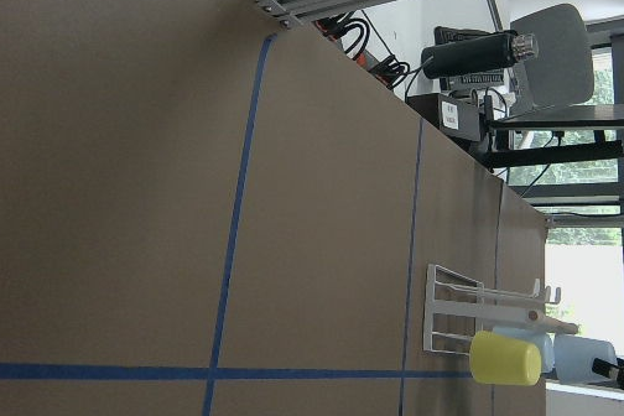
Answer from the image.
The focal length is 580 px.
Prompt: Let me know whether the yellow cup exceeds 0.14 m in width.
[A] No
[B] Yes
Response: A

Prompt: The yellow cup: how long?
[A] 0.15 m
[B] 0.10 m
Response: B

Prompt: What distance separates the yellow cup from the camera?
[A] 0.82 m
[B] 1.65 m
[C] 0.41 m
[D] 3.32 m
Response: A

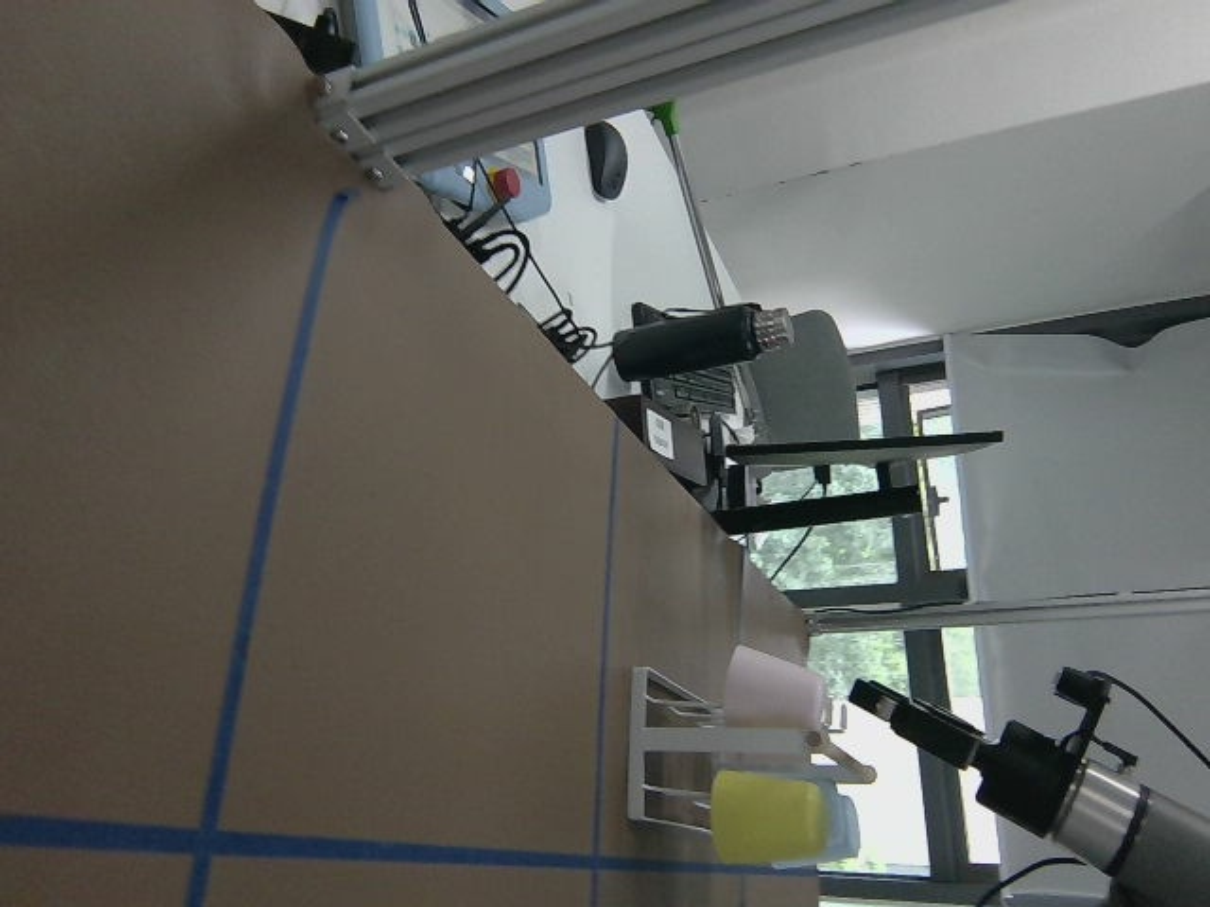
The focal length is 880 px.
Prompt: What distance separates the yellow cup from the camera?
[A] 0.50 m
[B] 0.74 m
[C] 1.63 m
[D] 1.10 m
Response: B

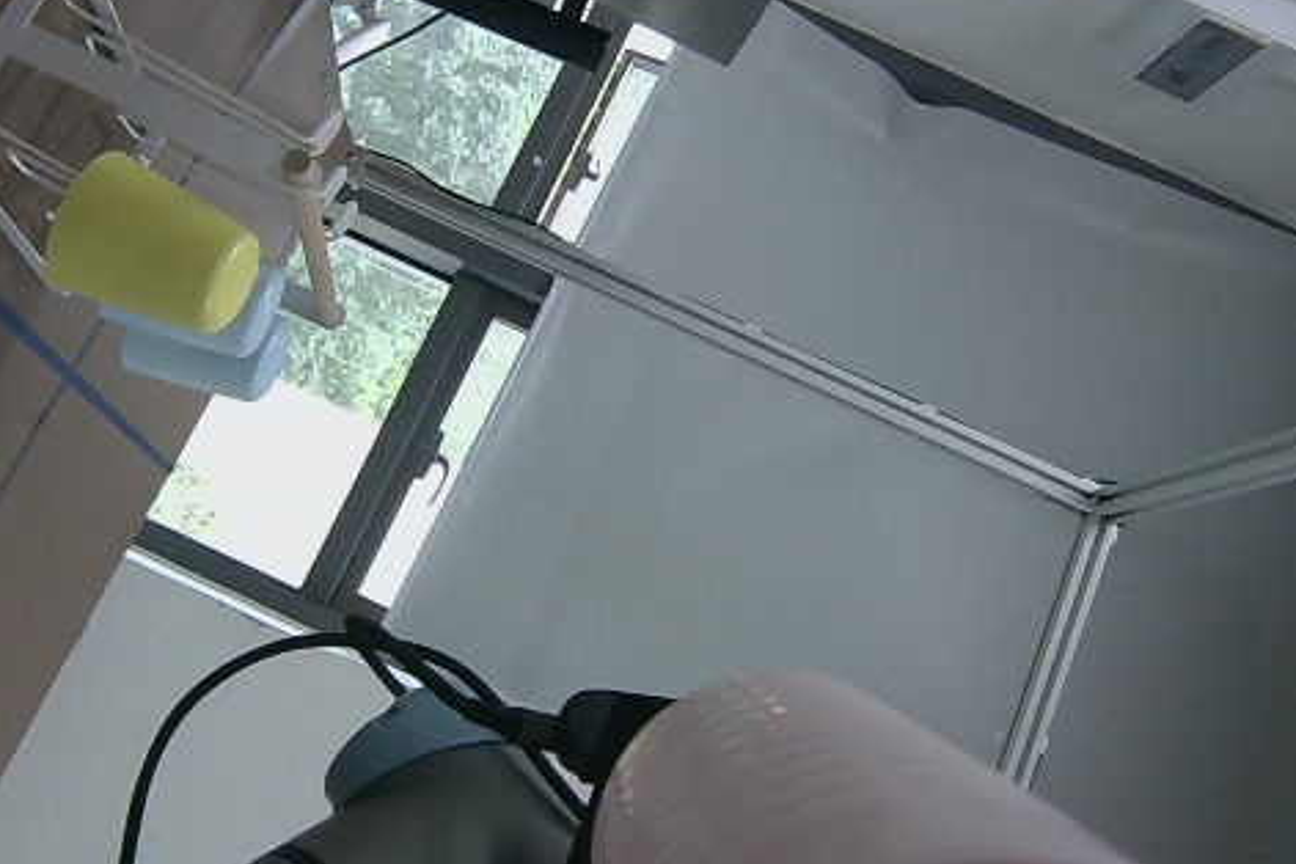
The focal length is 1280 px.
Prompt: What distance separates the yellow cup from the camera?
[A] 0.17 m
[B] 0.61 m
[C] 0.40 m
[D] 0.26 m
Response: B

